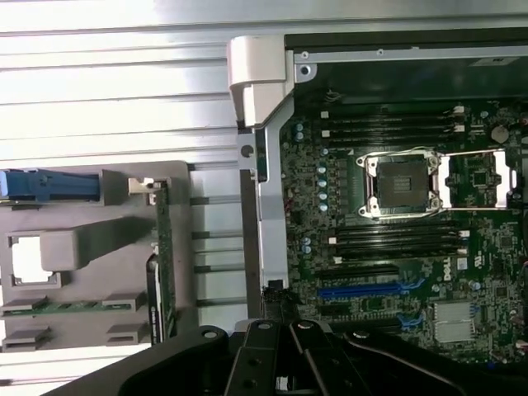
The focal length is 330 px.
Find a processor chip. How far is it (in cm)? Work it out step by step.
Pixel: (402, 181)
Edge pixels: (377, 183), (428, 182)
Apparent span = sqrt((428 - 377)^2 + (183 - 182)^2) = 51 px
True span: about 5.8 cm
Distance = focal length * true span / apparent span = 330 * 5.8 / 51 = 37.5 cm
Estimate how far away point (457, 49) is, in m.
0.211
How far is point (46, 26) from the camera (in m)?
0.366
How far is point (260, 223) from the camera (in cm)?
21.1
